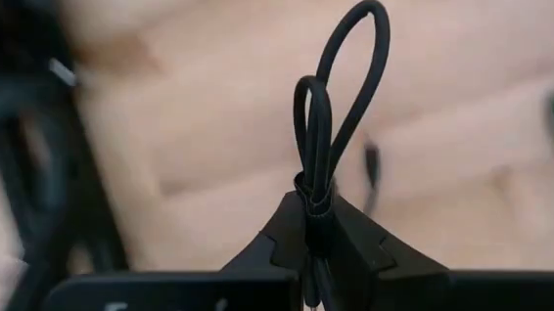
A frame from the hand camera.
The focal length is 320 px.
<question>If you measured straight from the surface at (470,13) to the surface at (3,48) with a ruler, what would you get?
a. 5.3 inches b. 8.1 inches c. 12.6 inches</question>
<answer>c. 12.6 inches</answer>
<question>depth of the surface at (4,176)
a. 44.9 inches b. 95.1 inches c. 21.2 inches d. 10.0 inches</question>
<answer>d. 10.0 inches</answer>
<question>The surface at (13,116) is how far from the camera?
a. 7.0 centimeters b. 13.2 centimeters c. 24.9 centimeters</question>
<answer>c. 24.9 centimeters</answer>
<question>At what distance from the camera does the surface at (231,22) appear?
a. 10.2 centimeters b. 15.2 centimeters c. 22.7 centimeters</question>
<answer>c. 22.7 centimeters</answer>
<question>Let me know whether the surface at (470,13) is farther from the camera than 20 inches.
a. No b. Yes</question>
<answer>a. No</answer>
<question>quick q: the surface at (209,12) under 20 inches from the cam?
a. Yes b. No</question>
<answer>a. Yes</answer>
